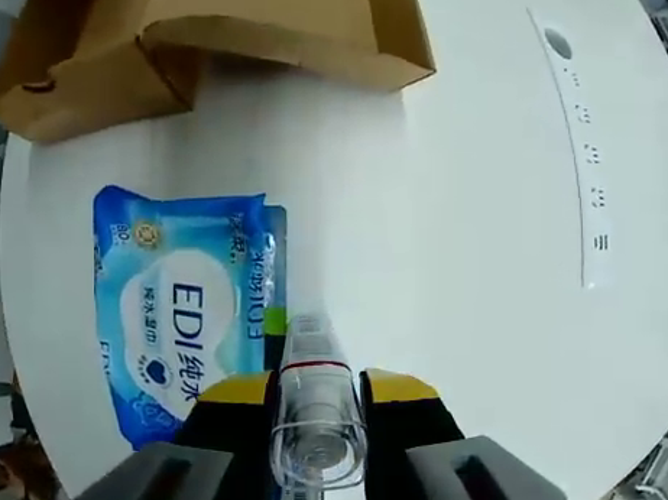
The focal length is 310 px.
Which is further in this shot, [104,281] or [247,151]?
[247,151]

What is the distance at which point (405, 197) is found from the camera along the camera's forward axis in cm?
19.3

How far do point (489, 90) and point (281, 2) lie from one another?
0.170 meters

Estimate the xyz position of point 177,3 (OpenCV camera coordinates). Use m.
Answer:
(-0.077, -0.124, 0.099)

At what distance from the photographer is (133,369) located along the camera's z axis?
0.148m

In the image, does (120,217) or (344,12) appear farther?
(344,12)

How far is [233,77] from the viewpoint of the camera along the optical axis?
182 millimetres

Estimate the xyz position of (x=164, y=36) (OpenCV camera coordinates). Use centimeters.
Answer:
(-7.4, -9.5, 9.5)

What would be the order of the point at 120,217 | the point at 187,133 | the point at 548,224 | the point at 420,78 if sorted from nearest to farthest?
the point at 120,217, the point at 420,78, the point at 187,133, the point at 548,224

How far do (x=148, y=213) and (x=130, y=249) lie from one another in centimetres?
2.5

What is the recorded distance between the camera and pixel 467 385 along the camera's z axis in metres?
0.199

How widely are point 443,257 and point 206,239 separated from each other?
14.8cm

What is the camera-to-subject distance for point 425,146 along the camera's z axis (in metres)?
0.194

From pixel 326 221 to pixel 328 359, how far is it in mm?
97

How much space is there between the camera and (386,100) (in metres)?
0.191

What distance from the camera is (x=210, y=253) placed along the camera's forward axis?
0.147 m

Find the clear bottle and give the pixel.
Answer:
(317,415)

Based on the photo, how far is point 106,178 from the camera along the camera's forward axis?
0.176 m
